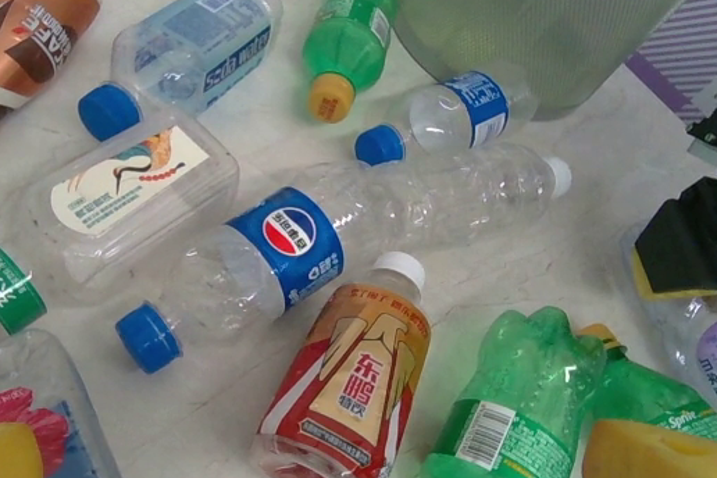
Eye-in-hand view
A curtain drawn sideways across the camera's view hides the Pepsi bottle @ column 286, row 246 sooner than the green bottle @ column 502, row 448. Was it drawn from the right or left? Left.
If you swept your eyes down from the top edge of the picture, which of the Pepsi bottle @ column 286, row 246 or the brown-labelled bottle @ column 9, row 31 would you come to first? The brown-labelled bottle.
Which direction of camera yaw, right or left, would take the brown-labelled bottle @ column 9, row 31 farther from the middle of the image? Right.
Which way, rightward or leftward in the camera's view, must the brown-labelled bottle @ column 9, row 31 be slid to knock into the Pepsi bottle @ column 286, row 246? Rightward.
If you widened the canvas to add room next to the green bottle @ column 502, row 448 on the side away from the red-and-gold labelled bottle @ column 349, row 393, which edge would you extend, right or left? Right.
